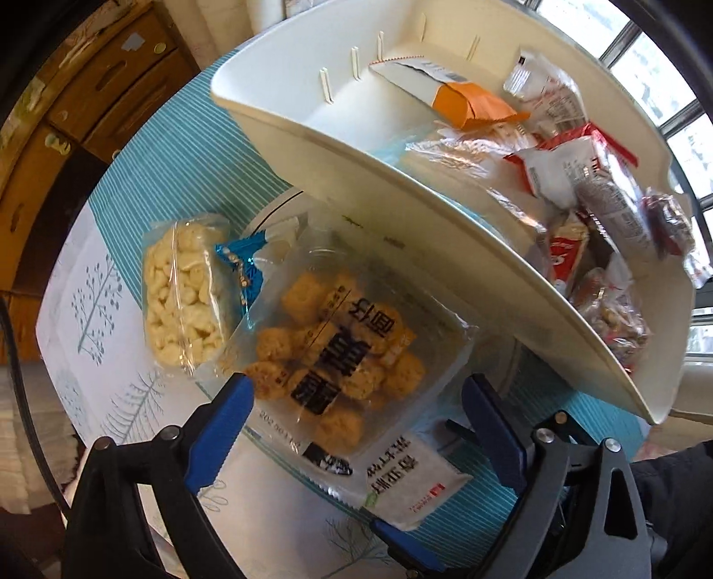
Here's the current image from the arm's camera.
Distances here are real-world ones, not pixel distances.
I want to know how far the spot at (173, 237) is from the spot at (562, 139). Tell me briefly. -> approx 23.6 centimetres
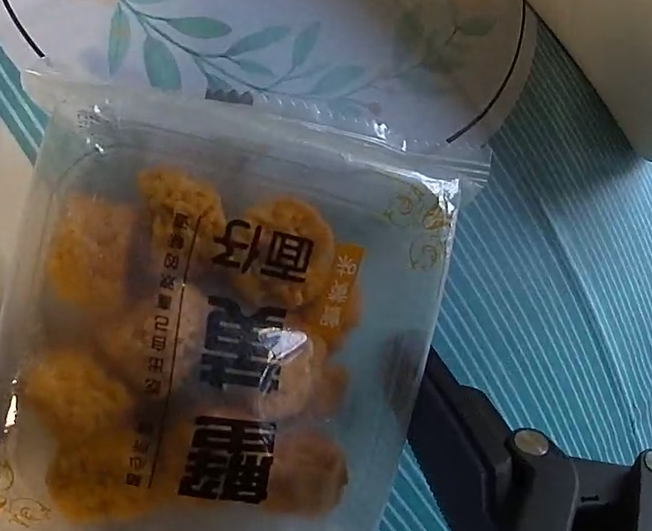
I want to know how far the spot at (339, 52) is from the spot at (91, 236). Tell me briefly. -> approx 9.1 centimetres
